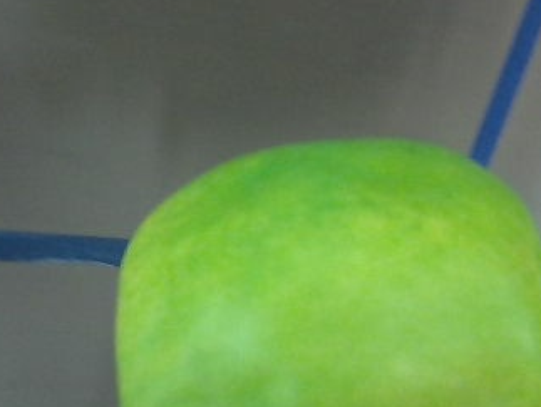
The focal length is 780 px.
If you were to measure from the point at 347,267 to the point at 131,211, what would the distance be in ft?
0.460

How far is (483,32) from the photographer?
251 mm

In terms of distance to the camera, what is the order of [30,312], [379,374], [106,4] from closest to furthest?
[379,374]
[106,4]
[30,312]

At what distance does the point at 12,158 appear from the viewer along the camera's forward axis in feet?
0.711

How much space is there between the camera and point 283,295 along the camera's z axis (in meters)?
0.107

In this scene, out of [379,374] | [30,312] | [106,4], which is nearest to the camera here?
[379,374]

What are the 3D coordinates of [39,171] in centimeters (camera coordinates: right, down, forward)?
(-6.6, -0.9, 22.1)

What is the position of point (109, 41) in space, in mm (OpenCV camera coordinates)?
(-44, -44, 211)

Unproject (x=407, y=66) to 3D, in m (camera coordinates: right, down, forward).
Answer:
(0.044, -0.044, 0.247)

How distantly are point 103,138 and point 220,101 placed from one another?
0.036 metres

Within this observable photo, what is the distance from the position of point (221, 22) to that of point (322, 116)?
4.6 cm

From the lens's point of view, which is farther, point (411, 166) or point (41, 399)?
point (41, 399)

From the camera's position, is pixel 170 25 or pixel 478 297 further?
pixel 170 25

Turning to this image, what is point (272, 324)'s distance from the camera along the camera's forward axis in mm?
106

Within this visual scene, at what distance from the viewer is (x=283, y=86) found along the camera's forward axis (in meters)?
0.235

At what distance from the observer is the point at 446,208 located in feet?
0.376

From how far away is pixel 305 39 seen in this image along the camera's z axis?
9.08 inches

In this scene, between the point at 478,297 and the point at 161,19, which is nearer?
the point at 478,297

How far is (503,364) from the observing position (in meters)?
0.106

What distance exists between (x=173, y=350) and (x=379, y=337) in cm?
2.9

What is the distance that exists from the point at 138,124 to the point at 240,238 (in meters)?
0.120

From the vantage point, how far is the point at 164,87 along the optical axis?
0.730 ft
